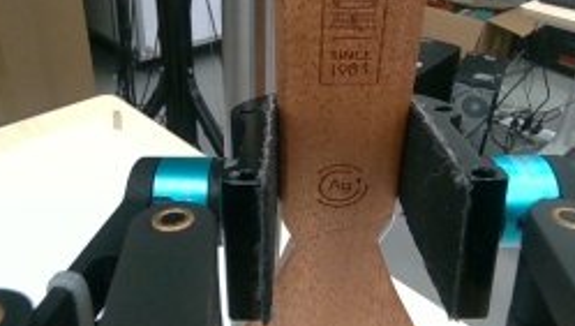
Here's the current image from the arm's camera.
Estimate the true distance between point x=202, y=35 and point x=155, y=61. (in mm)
315
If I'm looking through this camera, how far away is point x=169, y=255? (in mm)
63
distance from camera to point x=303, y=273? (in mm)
109
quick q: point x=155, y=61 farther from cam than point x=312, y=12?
Yes
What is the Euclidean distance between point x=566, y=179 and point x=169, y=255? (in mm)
63
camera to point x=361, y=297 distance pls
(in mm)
112
